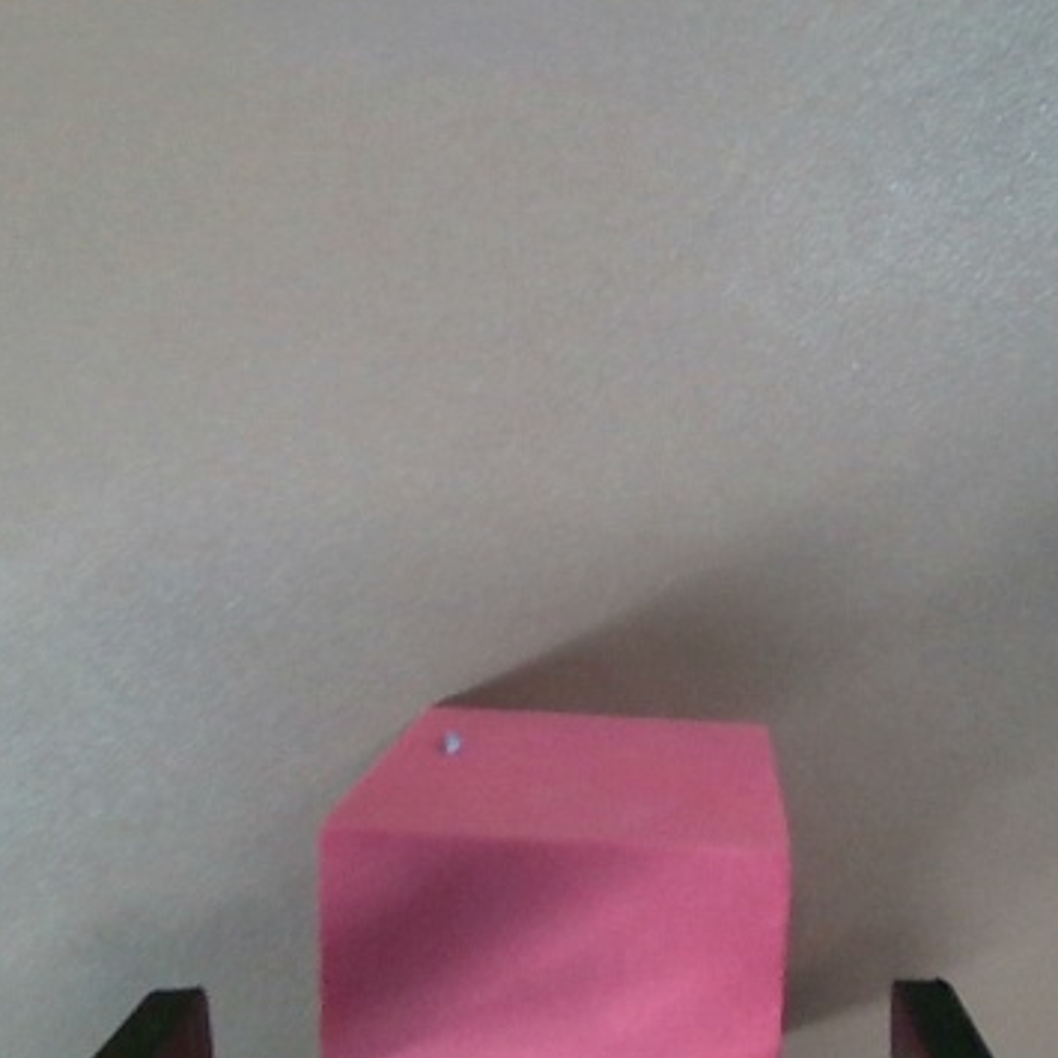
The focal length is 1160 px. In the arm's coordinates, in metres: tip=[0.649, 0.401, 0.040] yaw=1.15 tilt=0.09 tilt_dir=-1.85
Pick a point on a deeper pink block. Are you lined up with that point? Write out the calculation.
Deeper pink block: pixel (555, 889)
Spot straight below the gripper: (557, 999)
Error right in the picture ≈ 0.003 m
Error up in the picture ≈ 0.025 m
Picture right, in the arm's axes = (cos(yaw), sin(yaw)) = (cos(1.15), sin(1.15)) = (0.408, 0.913)
Picture up, in the arm's axes = (-sin(yaw), cos(yaw)) = (-0.913, 0.408)
Move = error right × picture right + error up × picture up = 0.003 × (0.408, 0.913) + 0.025 × (-0.913, 0.408) = (-0.022, 0.013) m
Goal = tip + move = (0.649, 0.401) + (-0.022, 0.013) = (0.627, 0.414) m
Distance to move = √((-0.022)² + 0.013²) = 0.026 m
Lined up (within 0.02 m)? 0.026 ≥ 0.02, so no
